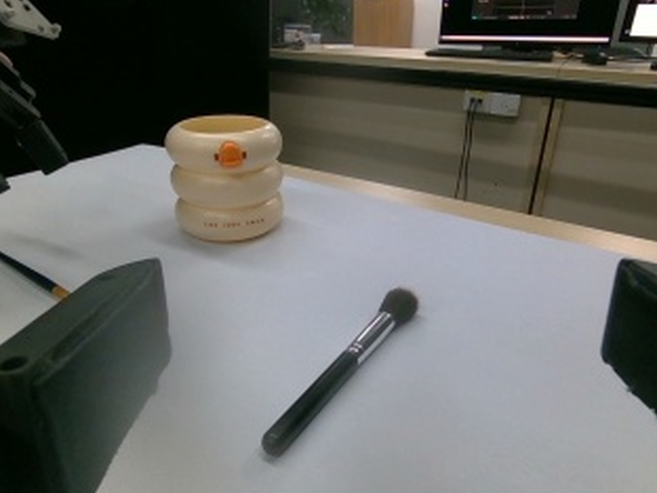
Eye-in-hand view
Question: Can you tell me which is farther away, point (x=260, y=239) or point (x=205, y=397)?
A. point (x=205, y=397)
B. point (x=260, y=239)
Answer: B

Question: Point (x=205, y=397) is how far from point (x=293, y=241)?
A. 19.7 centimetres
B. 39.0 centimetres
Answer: A

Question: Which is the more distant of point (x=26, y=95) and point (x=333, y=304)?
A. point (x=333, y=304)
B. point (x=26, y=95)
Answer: B

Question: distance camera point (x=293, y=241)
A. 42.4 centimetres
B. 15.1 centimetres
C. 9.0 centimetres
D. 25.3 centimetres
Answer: A

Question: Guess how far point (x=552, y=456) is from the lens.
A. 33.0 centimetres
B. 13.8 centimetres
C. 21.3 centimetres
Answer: C

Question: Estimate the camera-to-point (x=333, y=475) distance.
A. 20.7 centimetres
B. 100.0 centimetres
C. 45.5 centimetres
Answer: A

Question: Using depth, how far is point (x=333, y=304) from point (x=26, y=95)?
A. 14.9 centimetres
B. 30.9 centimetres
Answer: B

